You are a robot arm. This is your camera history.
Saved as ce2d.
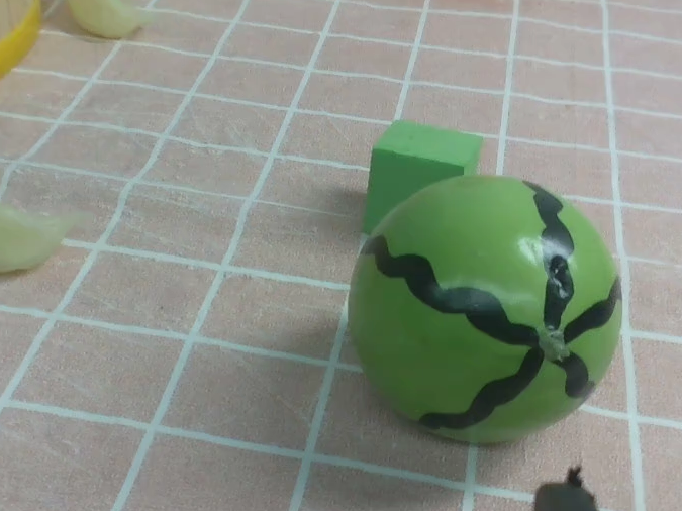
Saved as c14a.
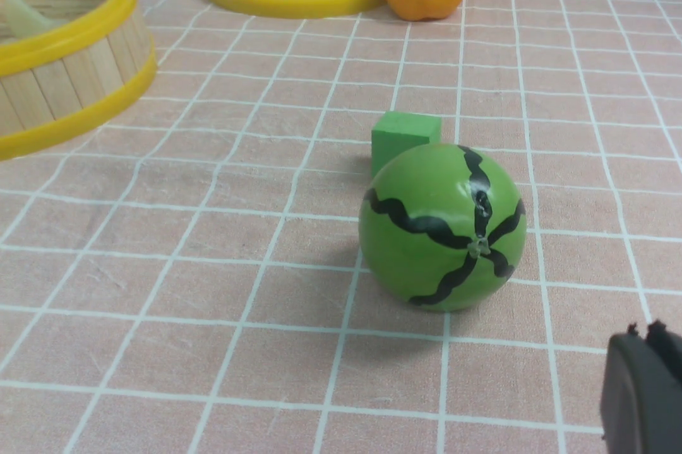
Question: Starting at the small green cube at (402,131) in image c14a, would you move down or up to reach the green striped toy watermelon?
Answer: down

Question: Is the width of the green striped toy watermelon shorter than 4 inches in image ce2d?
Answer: yes

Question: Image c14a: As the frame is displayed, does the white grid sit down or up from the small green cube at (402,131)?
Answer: down

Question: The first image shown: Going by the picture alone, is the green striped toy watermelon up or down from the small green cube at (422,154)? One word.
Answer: down

